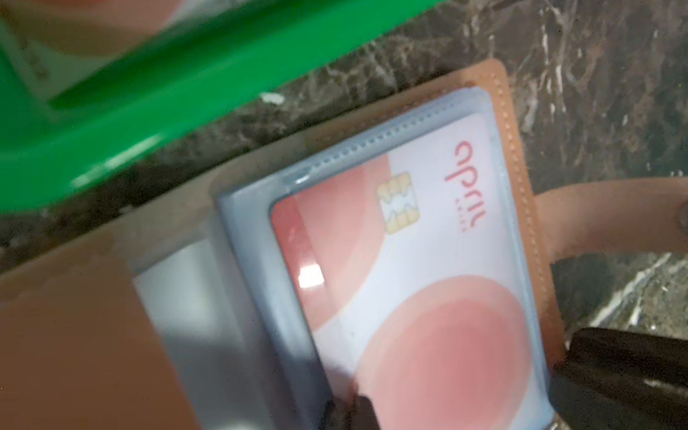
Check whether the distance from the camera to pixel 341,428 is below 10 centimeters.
Yes
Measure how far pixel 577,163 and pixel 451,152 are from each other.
8.0 centimeters
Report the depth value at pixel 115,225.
7.6 centimeters
